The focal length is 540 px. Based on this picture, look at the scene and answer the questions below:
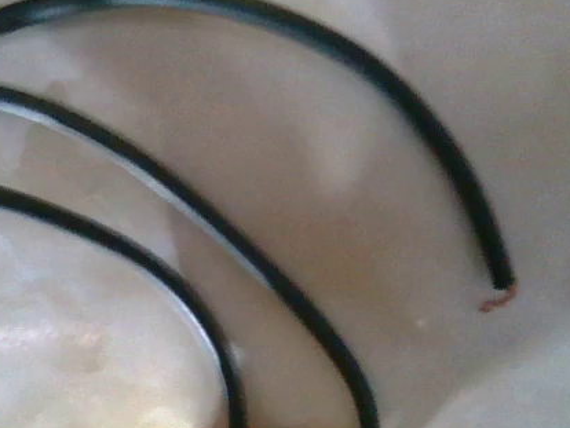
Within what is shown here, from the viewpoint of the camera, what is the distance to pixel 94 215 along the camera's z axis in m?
0.077

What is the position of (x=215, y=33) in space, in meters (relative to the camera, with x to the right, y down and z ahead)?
(-0.009, -0.023, 0.072)

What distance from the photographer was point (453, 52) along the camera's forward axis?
74 millimetres

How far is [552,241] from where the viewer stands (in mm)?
82

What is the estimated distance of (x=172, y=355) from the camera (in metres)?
0.083

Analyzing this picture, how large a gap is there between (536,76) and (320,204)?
0.032m

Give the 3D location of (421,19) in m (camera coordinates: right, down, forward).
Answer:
(0.017, -0.025, 0.073)

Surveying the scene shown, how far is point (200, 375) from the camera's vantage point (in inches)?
3.33

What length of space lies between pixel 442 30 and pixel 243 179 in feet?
0.105

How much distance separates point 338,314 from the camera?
0.083 metres

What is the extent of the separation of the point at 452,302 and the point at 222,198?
3.8cm

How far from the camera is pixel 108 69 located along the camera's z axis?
0.072 meters

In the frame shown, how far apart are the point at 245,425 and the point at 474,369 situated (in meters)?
0.037

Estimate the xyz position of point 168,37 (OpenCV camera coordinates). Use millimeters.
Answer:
(-15, -23, 71)

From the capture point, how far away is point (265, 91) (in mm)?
74

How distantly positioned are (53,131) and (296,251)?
0.039m

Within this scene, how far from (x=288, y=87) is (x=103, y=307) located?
0.043 m

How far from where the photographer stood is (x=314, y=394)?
87 millimetres
